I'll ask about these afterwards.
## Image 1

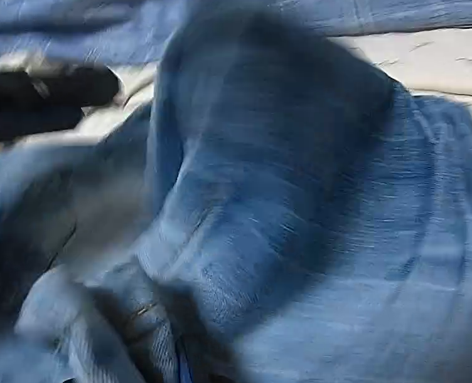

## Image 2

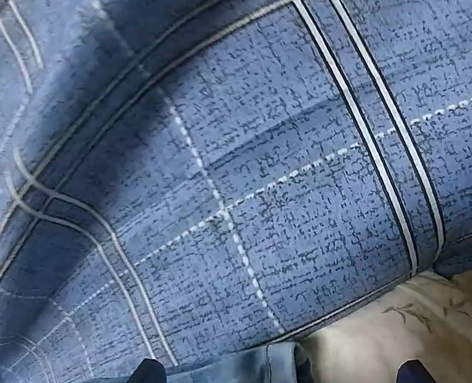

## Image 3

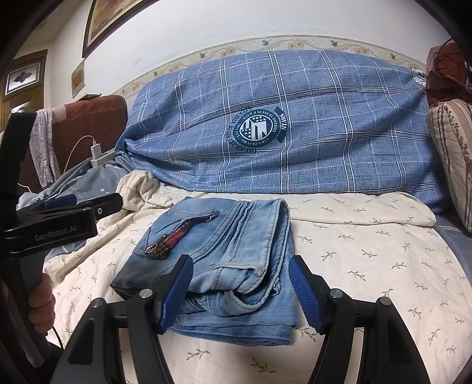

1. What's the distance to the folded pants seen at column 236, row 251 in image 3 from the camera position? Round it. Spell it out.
twenty-one centimetres
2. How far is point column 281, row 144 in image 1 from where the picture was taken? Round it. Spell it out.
thirteen centimetres
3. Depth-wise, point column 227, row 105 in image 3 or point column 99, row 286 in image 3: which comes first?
point column 99, row 286 in image 3
